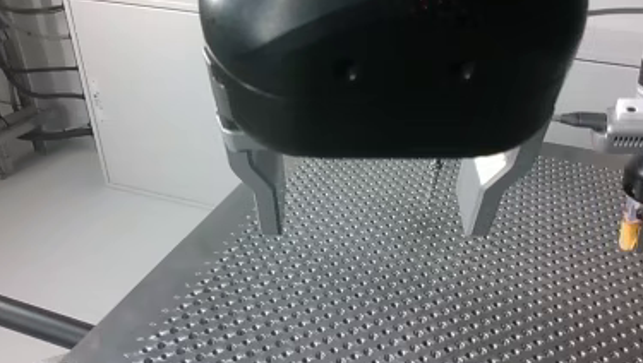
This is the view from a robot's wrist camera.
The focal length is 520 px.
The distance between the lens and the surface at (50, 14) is 198.6cm.
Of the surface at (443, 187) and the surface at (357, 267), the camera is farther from the surface at (443, 187).
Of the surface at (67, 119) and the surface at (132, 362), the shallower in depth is the surface at (132, 362).
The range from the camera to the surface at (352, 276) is 57.2cm.
